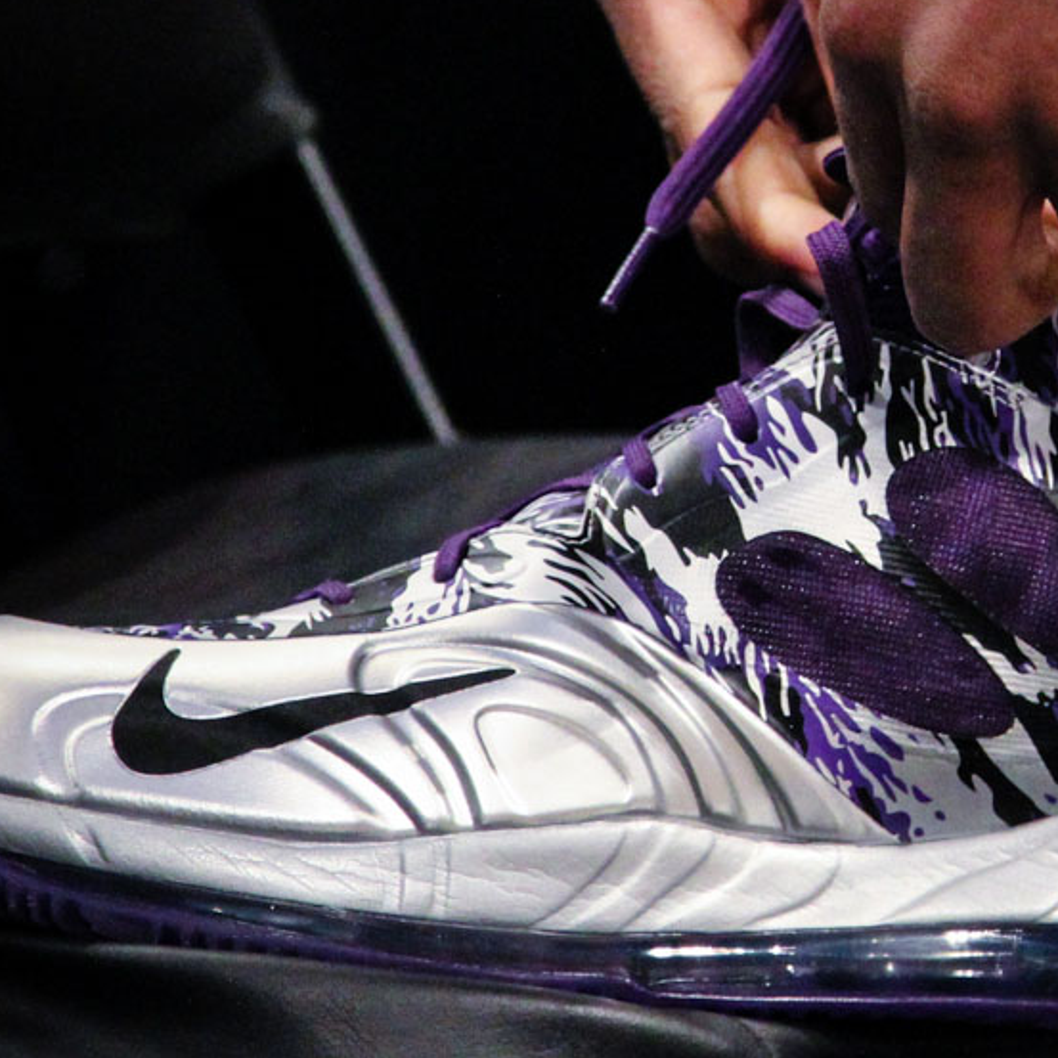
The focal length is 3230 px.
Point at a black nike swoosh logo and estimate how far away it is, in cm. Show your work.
Location: (255, 726)
Edges: (113, 739), (511, 674)
Size in pixels = sqrt((511 - 113)^2 + (739 - 674)^2) = 403 px
True size: about 7.1 cm
Distance = focal length * true size / size in pixels = 3230 * 7.1 / 403 = 56.9 cm
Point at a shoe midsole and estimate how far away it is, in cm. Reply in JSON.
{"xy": [928, 882], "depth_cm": 57.8}
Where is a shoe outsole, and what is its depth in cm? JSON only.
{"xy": [854, 967], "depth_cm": 57.2}
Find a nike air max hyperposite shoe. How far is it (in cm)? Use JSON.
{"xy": [926, 678], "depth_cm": 57.8}
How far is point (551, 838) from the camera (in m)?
0.573
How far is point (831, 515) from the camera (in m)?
0.584
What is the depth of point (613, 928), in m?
0.573
